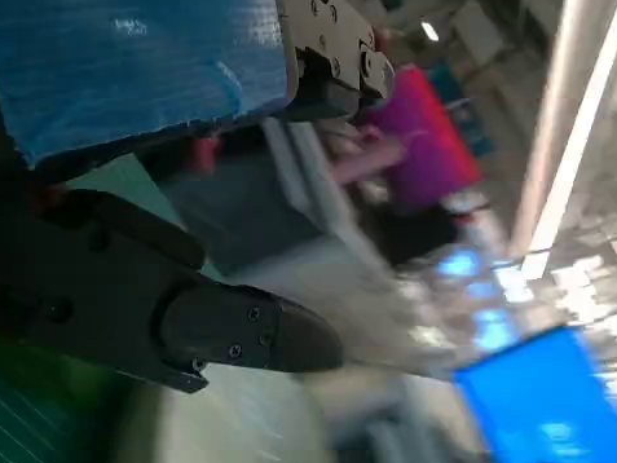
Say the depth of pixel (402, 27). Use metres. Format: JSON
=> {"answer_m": 5.319}
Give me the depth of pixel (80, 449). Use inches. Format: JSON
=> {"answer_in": 10.5}
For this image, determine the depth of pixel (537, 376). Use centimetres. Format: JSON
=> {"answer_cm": 135.5}
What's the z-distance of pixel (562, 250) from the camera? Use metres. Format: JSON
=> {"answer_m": 5.200}
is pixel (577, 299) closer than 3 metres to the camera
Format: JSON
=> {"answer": false}
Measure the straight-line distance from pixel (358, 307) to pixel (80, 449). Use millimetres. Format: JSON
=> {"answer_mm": 2501}
